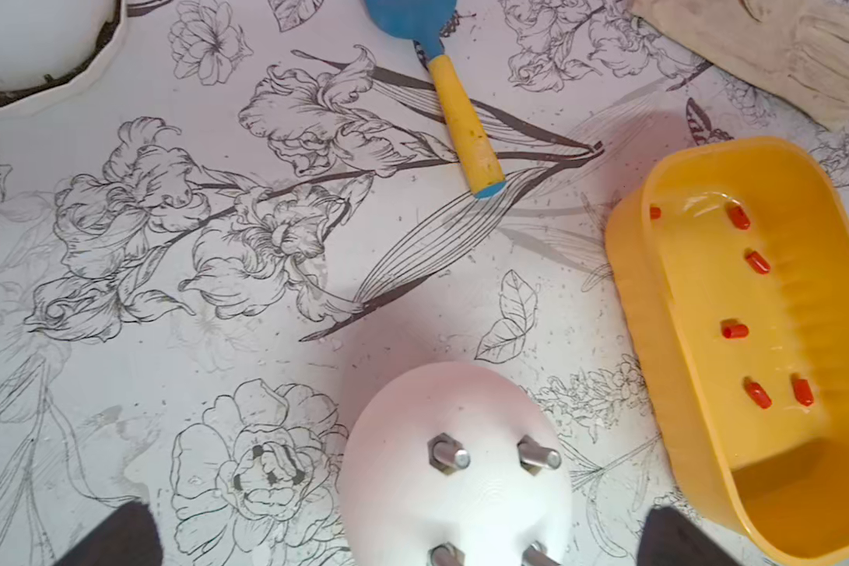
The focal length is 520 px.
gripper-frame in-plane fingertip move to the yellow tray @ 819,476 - right: 30.0 cm; down: 22.4 cm
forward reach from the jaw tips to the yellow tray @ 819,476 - 20.1 cm
